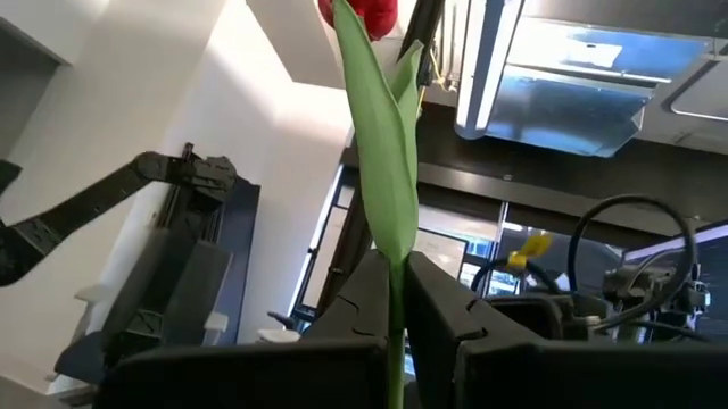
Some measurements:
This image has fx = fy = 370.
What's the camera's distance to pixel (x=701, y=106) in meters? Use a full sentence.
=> Pixel (x=701, y=106) appears at a camera distance of 2.84 m.
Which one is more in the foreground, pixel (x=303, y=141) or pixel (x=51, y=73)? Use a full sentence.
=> For pixel (x=303, y=141) versus pixel (x=51, y=73), closer to the camera is pixel (x=51, y=73).
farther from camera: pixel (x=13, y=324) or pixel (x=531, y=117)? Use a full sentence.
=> Of pixel (x=13, y=324) and pixel (x=531, y=117), the one with the larger depth is pixel (x=531, y=117).
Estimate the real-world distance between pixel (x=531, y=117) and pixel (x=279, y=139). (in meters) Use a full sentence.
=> Pixel (x=531, y=117) and pixel (x=279, y=139) sit about 2.33 m from each other.
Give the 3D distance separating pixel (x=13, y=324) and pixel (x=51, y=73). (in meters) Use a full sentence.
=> Pixel (x=13, y=324) and pixel (x=51, y=73) are 1.80 m apart.
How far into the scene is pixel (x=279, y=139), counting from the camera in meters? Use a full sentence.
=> Along the camera's viewing axis, pixel (x=279, y=139) is 3.70 m out.
